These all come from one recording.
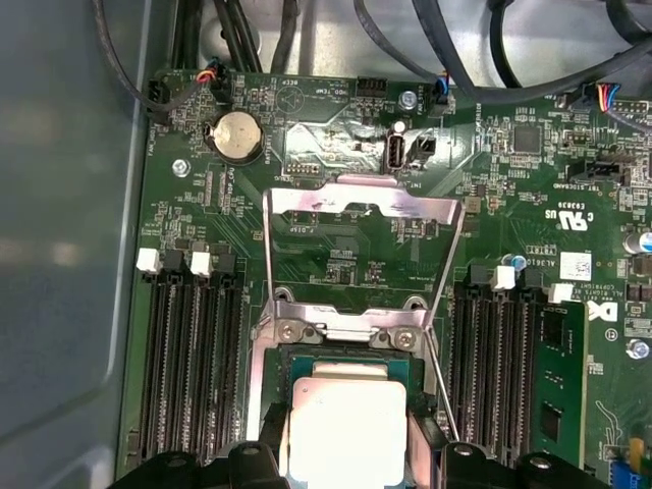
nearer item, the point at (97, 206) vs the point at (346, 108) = point at (97, 206)
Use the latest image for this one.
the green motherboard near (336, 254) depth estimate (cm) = 16.9
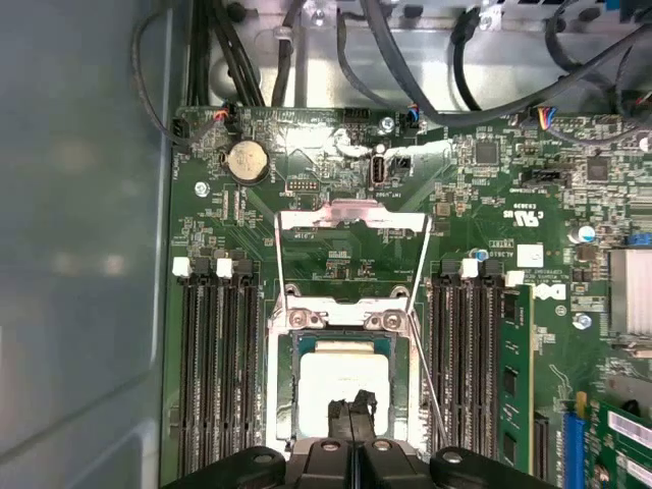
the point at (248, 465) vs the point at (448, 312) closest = point at (248, 465)
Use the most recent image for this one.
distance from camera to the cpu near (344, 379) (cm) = 19.5
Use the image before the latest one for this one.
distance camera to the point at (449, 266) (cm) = 16.9
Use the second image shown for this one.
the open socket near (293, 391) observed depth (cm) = 19.9
